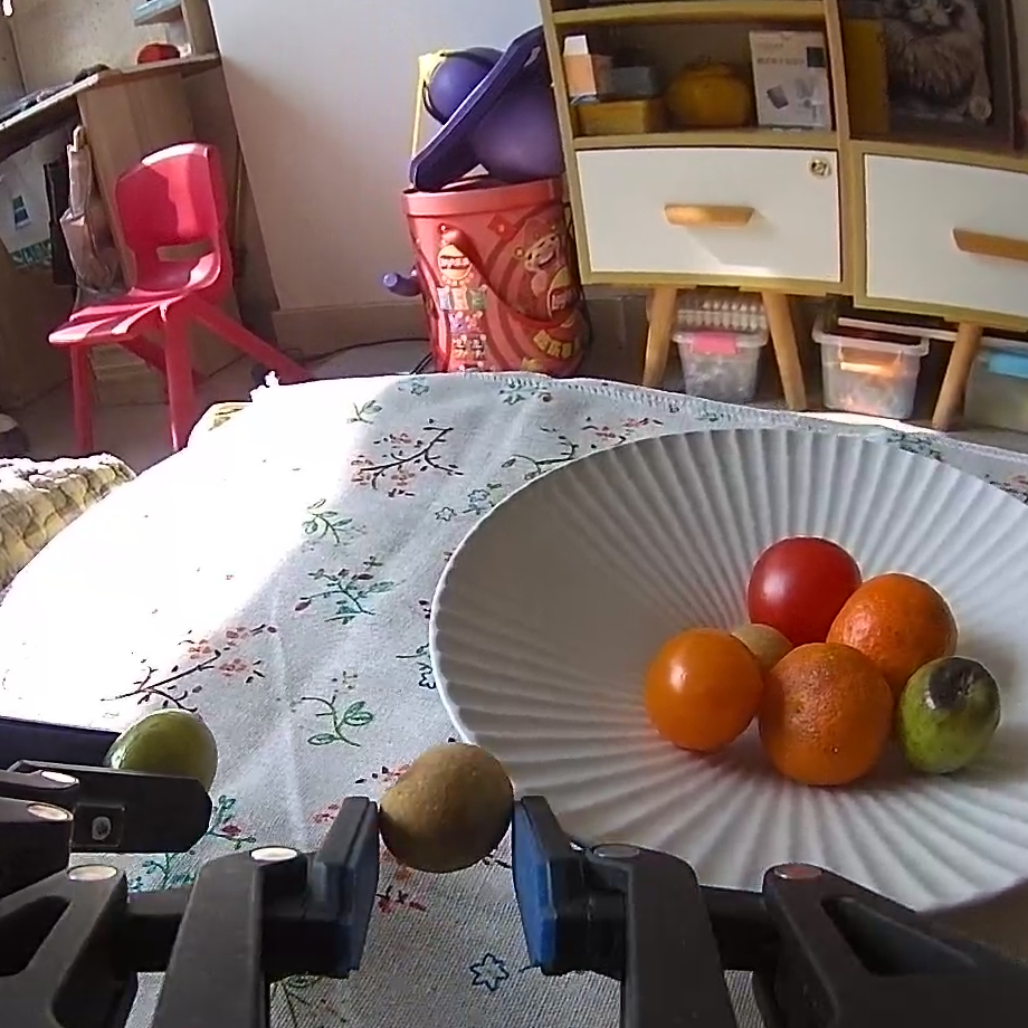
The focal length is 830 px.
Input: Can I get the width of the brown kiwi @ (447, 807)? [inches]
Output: Maybe 0.9 inches.
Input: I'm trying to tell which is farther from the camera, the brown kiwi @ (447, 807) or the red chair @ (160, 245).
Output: It's the red chair.
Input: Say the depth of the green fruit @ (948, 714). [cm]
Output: The camera is 16.9 centimetres from the green fruit @ (948, 714).
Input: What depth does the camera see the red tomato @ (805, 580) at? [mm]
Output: Roughly 233 millimetres from the viewpoint.
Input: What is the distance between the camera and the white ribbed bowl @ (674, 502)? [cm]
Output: It's 28.5 centimetres away.
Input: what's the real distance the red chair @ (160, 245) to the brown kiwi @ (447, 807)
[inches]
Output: Roughly 61.0 inches.
